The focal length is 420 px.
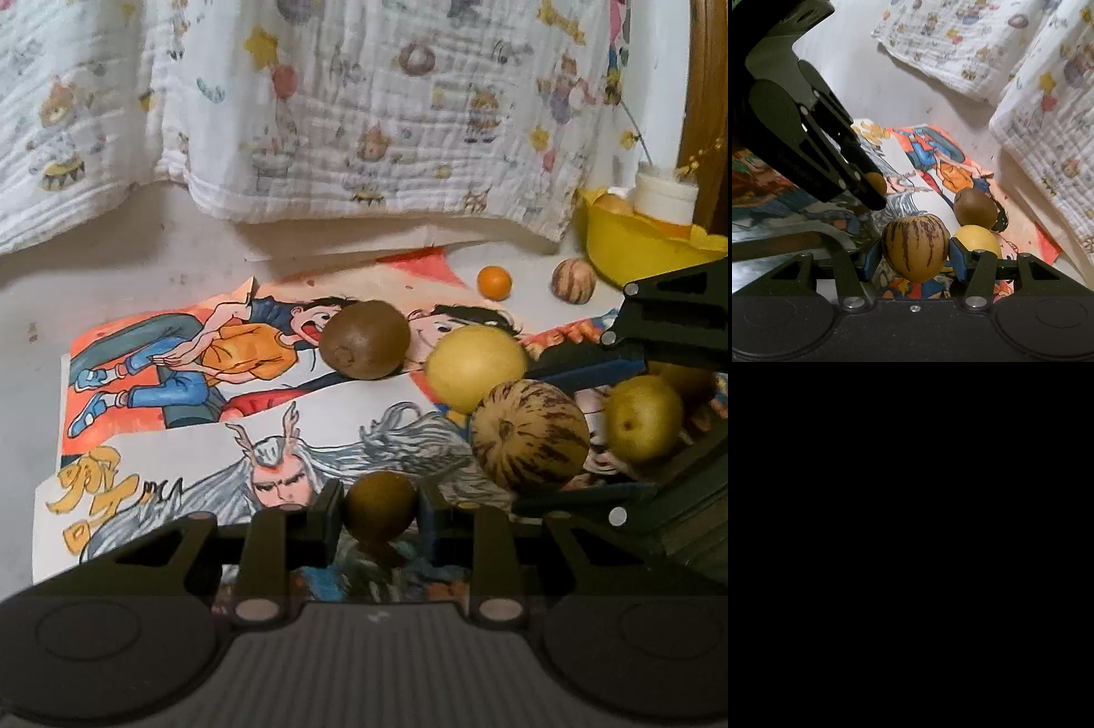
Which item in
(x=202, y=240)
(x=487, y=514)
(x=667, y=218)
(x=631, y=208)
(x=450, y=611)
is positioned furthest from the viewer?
(x=631, y=208)

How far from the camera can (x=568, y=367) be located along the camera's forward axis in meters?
0.168

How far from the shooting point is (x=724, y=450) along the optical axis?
101 millimetres

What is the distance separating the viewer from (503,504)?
196 mm

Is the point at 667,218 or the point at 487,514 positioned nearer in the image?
the point at 487,514

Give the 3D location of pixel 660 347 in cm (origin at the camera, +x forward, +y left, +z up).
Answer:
(14.1, -12.3, 0.9)

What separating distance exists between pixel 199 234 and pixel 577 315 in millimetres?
364

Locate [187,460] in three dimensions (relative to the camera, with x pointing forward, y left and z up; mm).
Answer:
(210, 98, -52)

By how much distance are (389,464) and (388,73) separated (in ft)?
0.986

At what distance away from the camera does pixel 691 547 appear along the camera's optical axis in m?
0.092

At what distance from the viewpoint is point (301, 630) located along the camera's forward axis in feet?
0.170

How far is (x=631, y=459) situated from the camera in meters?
0.203

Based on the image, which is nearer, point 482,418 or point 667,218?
point 482,418

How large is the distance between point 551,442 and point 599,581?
0.091m

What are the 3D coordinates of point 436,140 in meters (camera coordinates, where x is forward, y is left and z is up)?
(0.335, -0.064, 0.204)

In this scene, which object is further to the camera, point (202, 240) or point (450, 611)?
point (202, 240)

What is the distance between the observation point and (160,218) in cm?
29.4

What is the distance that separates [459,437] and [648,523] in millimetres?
135

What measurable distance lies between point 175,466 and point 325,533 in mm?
130

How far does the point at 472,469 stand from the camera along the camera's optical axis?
0.716 ft

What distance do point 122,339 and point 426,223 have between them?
0.977 feet

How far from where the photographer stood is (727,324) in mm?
117

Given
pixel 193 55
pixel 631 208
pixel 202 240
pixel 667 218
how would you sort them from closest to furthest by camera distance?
1. pixel 193 55
2. pixel 202 240
3. pixel 667 218
4. pixel 631 208
